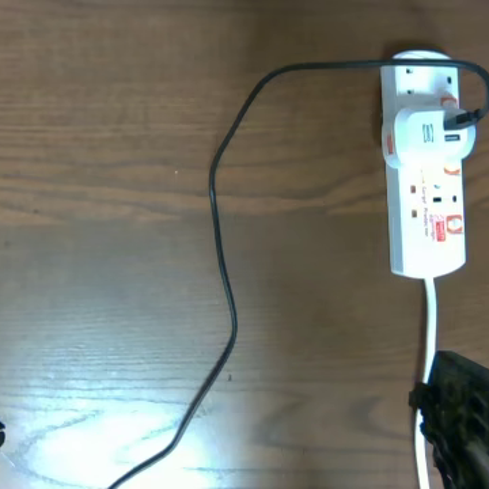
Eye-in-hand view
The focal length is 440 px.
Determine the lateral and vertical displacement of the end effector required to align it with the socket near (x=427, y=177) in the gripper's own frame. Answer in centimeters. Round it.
21 centimeters to the right; 4 centimeters down.
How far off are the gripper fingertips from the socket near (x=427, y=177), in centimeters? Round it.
About 38 centimeters.
